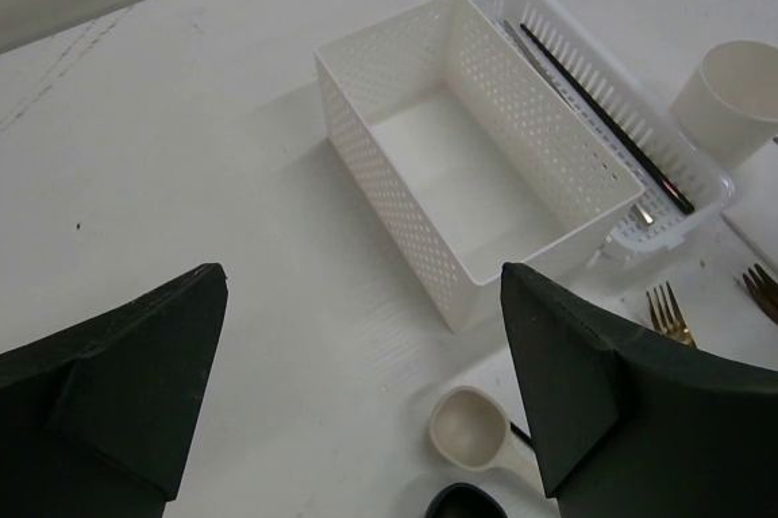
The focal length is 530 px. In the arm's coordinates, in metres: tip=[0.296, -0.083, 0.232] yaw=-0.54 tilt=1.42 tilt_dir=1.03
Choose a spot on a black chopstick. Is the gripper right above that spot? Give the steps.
Black chopstick: pixel (647, 163)
Where the gripper would land: (378, 415)
Gap right in the image ≈ 0.216 m
Gap up in the image ≈ 0.183 m
Image right, in the arm's axes = (cos(yaw), sin(yaw)) = (cos(-0.54), sin(-0.54)) = (0.858, -0.514)
Image up, in the arm's axes = (-sin(yaw), cos(yaw)) = (0.514, 0.858)
Move = gap right × image right + gap up × image up = 0.216 × (0.858, -0.514) + 0.183 × (0.514, 0.858) = (0.279, 0.046) m
Goal = tip + move = (0.296, -0.083) + (0.279, 0.046) = (0.575, -0.037) m
Distance to move = √(0.279² + 0.046²) = 0.283 m
Lined up (within 0.02 m)? 0.283 ≥ 0.02, so no
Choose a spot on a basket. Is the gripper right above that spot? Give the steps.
Basket: pixel (481, 176)
Where the gripper would land: (378, 415)
Gap right in the image ≈ 0.083 m
Gap up in the image ≈ 0.178 m
Image right, in the arm's axes = (cos(yaw), sin(yaw)) = (cos(-0.54), sin(-0.54)) = (0.858, -0.514)
Image up, in the arm's axes = (-sin(yaw), cos(yaw)) = (0.514, 0.858)
Move = gap right × image right + gap up × image up = 0.083 × (0.858, -0.514) + 0.178 × (0.514, 0.858) = (0.163, 0.110) m
Goal = tip + move = (0.296, -0.083) + (0.163, 0.110) = (0.459, 0.027) m
Distance to move = √(0.163² + 0.110²) = 0.197 m
Lined up (within 0.02 m)? 0.197 ≥ 0.02, so no
